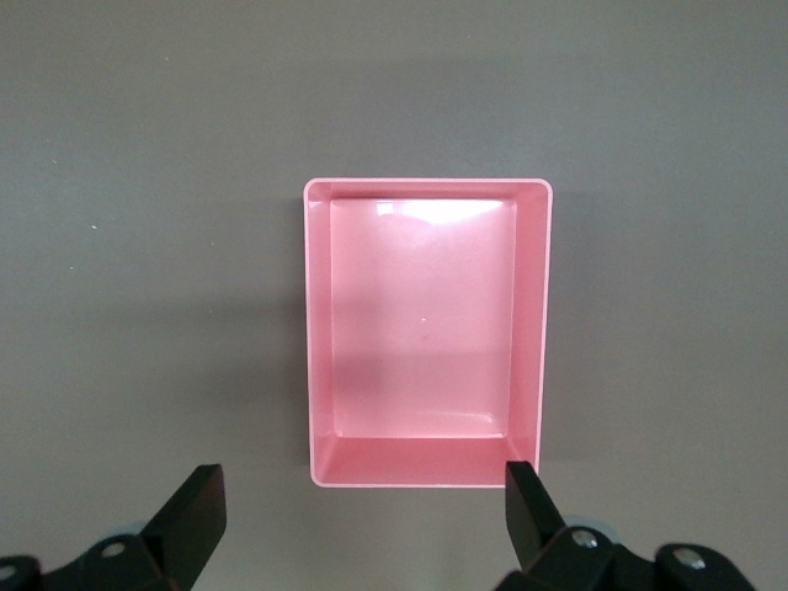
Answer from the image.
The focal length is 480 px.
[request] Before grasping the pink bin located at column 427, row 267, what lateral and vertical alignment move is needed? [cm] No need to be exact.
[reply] You'd go 5 centimeters to the right and 5 centimeters up.
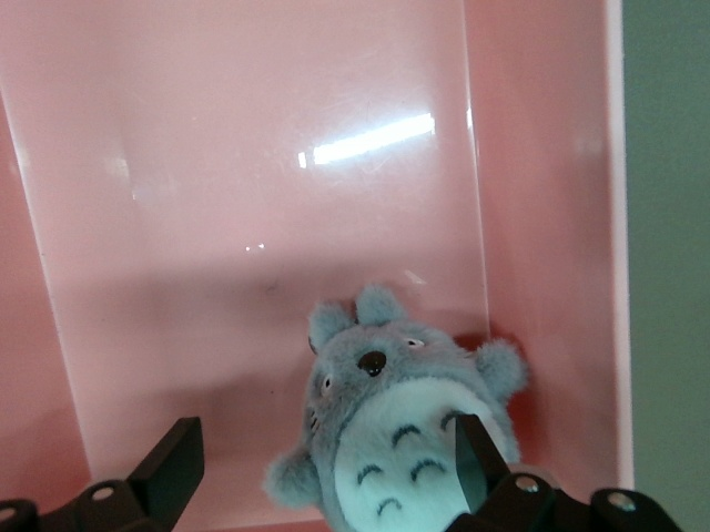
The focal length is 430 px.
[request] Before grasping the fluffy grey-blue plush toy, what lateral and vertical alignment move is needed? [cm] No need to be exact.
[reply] You'd go 2 centimeters to the right and 2 centimeters up.
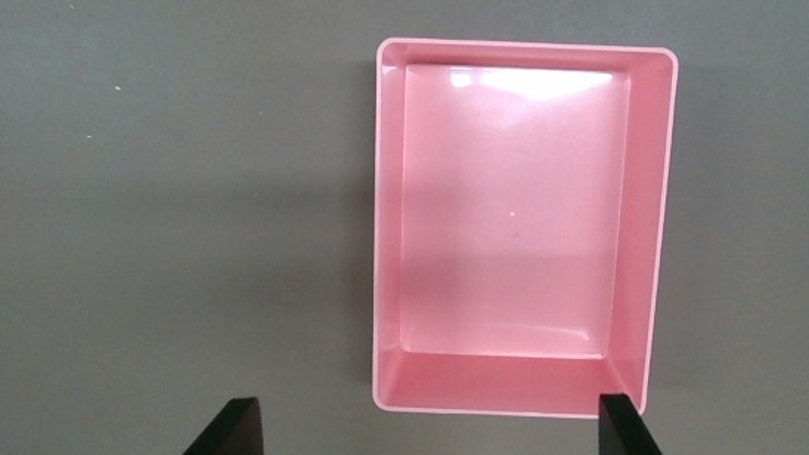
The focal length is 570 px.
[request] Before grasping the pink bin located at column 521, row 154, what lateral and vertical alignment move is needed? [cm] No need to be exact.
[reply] You'd go 7 centimeters to the right and 6 centimeters up.
